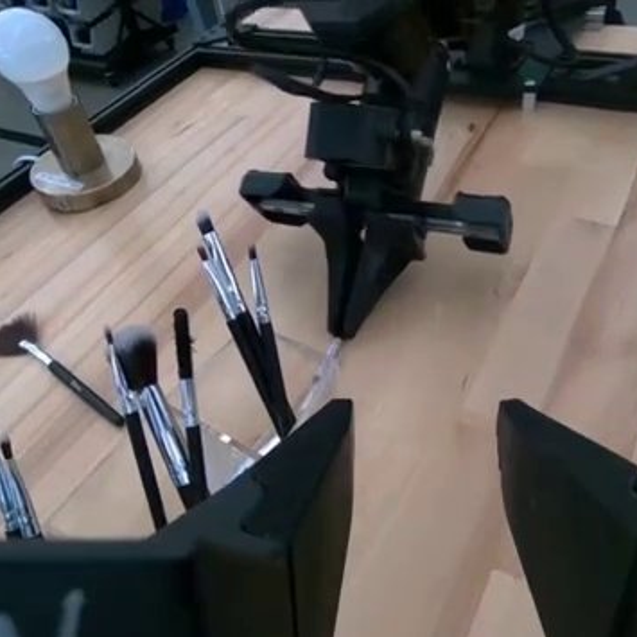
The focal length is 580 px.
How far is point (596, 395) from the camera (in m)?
0.329
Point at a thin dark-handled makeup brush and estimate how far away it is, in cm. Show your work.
Position in the image: (137, 347)
Endpoints: (130, 329), (179, 496)
Size in pixels = sqrt((179 - 130)**2 + (496 - 329)**2) = 174 px
Real size ~ 7.6 cm
Distance = focal length * real size / size in pixels = 580 * 7.6 / 174 = 25.3 cm
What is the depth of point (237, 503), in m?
0.067
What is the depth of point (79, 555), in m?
0.035
